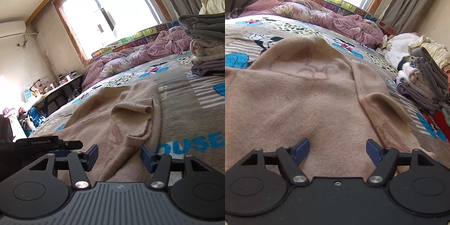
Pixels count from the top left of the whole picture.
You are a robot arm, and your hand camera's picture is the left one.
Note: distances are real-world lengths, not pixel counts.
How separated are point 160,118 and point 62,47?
234.3 cm

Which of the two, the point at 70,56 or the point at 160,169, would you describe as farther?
the point at 70,56

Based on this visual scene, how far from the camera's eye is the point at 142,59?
52.72 inches

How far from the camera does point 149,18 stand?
1442 millimetres

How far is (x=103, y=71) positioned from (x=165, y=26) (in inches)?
41.33

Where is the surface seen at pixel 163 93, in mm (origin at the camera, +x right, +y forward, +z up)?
(158, 377, 60)

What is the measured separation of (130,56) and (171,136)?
4.814 ft

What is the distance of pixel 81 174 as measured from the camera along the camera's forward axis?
0.065 metres

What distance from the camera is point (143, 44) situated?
1.554 m

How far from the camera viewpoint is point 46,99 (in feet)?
4.778

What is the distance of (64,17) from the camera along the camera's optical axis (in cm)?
170.7

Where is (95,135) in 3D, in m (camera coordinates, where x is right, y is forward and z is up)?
(-0.041, 0.313, -0.056)

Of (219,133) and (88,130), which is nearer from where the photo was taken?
(219,133)

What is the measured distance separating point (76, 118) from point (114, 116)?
9.05 inches

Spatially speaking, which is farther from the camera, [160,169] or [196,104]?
[196,104]

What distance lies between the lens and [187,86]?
34.2 centimetres

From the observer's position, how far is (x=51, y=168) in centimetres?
6.8
